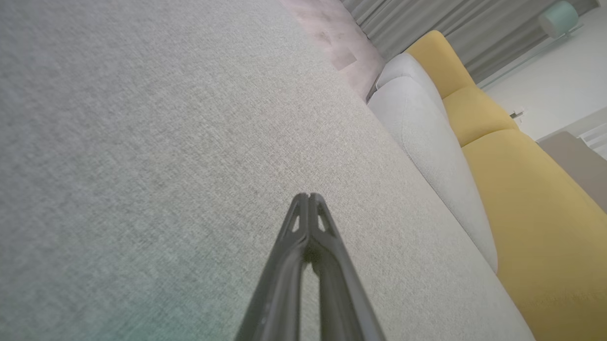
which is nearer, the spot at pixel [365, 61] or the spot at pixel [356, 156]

the spot at pixel [356, 156]

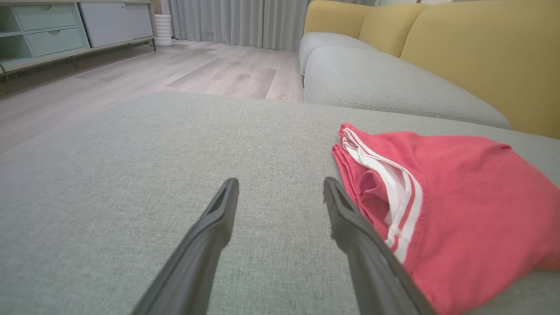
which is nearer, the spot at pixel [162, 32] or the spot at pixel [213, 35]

the spot at pixel [162, 32]

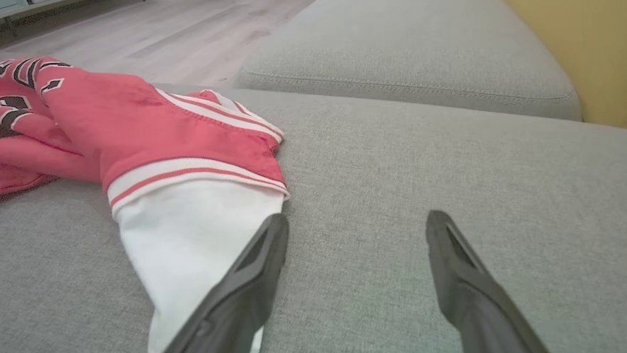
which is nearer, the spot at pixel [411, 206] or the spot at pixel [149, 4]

the spot at pixel [411, 206]

